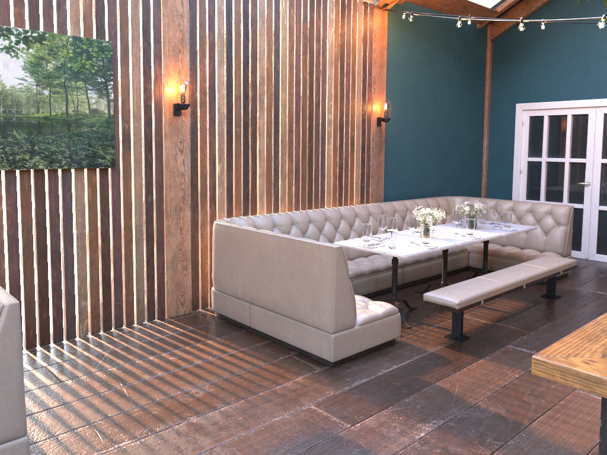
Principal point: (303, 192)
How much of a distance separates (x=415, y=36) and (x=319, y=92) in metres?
1.98

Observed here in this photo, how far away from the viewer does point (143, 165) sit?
14.6 feet

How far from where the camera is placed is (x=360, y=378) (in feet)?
11.4

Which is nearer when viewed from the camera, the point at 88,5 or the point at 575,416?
the point at 575,416

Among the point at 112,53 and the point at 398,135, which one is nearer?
the point at 112,53

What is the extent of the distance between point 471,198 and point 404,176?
104cm

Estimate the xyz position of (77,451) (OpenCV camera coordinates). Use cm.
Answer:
(-113, 130, 263)

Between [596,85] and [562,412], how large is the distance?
17.9 feet

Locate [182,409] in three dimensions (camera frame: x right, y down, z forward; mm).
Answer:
(-703, 1265, 3056)

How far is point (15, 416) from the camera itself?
2.27 meters

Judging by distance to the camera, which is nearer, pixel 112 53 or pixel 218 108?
pixel 112 53

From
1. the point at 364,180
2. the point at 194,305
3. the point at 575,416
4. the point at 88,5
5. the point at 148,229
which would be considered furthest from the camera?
the point at 364,180

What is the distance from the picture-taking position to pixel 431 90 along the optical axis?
7.22 meters

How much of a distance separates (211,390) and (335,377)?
0.82 meters

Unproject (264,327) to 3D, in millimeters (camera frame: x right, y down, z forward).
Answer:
(-312, 1077, 4156)

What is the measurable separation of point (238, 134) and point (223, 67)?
65 cm

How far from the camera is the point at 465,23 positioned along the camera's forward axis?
303 inches

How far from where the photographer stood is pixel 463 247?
257 inches

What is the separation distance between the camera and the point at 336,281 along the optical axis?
358cm

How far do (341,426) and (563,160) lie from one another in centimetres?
603

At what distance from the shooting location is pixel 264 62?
17.1 ft

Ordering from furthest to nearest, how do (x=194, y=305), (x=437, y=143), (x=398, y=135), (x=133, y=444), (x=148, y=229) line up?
1. (x=437, y=143)
2. (x=398, y=135)
3. (x=194, y=305)
4. (x=148, y=229)
5. (x=133, y=444)

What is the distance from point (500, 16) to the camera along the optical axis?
7.95 meters
